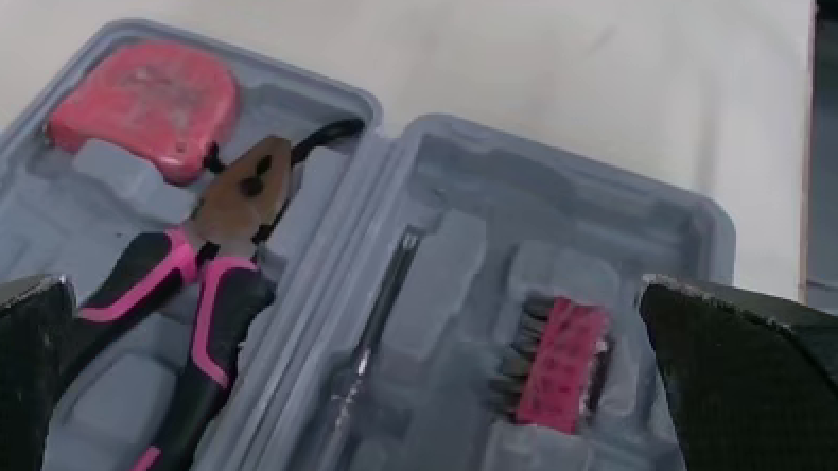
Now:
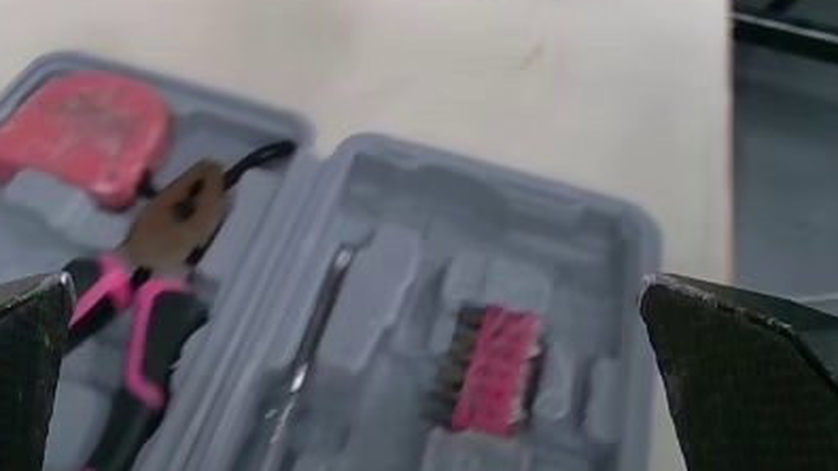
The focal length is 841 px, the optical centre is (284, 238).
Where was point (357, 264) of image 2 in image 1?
[423, 249]
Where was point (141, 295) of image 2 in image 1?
[208, 272]
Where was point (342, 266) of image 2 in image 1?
[408, 250]
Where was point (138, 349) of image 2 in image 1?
[204, 326]
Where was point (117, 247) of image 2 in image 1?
[184, 221]
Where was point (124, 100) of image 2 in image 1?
[193, 72]
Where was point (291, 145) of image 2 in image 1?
[359, 123]
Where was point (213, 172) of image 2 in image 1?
[280, 149]
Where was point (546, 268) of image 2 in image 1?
[615, 261]
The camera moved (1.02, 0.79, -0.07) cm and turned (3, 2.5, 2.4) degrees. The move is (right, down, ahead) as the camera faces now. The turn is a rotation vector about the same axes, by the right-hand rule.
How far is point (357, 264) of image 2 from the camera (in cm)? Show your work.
Match in image 1: (423, 249)
Lens distortion: small
Corrected for the turn = (423, 249) rotated by (-3, -2.5, -2.4) degrees = (387, 288)
Parallax in x = 387 - 357 = 30 px
Pixels from centre = 387 - 284 = 103 px
Depth = (focal length * move right - pixels from centre * move ahead) / parallax = (841 * 1.02 - 103 * (-0.07)) / 30 = (857.82 - (-7.21)) / 30 = 865.03 / 30 = 28.8 cm
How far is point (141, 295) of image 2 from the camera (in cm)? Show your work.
Match in image 1: (208, 272)
Lens distortion: small
Corrected for the turn = (208, 272) rotated by (-3, -2.5, -2.4) degrees = (173, 320)
Parallax in x = 173 - 141 = 32 px
Pixels from centre = 173 - 284 = -111 px
Depth = (focal length * move right - pixels from centre * move ahead) / parallax = (841 * 1.02 - (-111) * (-0.07)) / 32 = (857.82 - 7.77) / 32 = 850.05 / 32 = 26.6 cm
